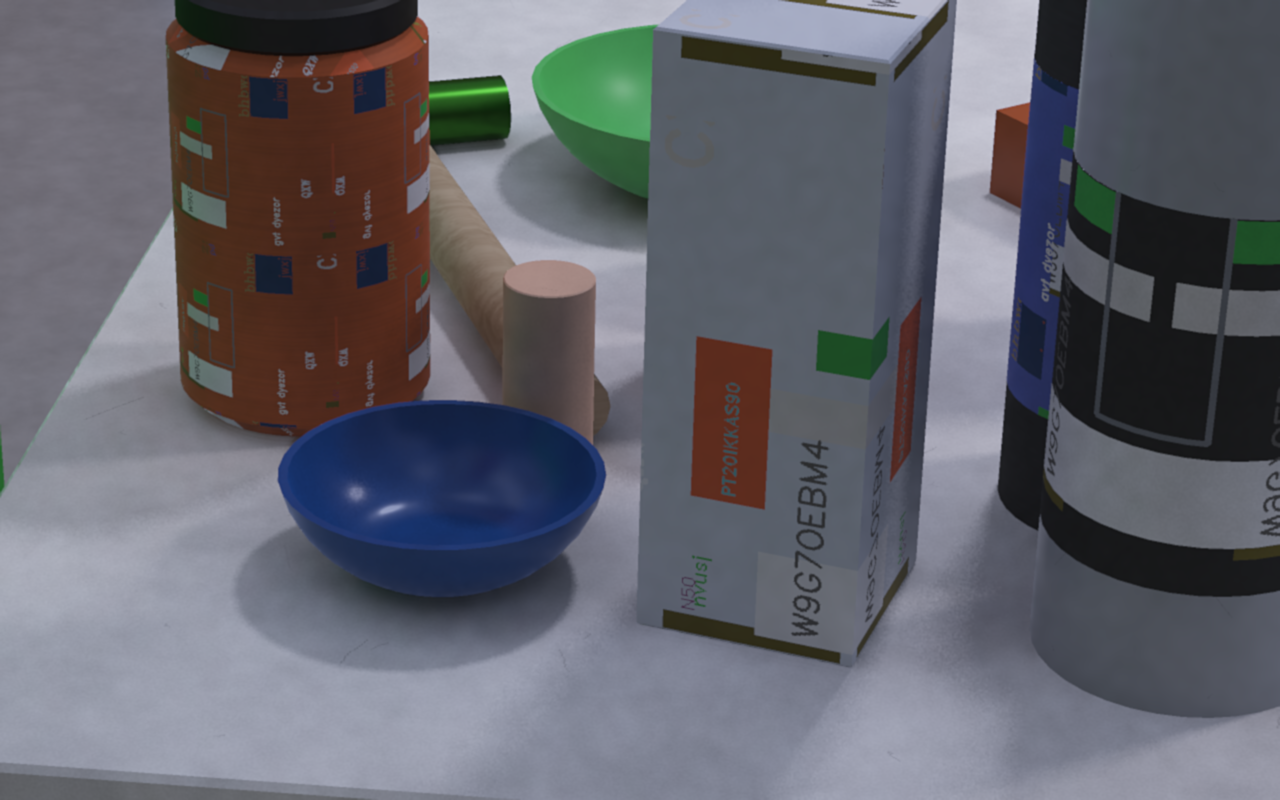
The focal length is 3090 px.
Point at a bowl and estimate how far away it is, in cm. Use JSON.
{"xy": [441, 493], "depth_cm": 98.9}
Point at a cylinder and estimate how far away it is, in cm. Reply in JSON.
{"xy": [550, 341], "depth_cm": 98.2}
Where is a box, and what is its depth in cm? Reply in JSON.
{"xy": [789, 315], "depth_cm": 87.0}
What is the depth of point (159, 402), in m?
1.060
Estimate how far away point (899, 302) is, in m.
0.887
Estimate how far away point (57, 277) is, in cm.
310.9
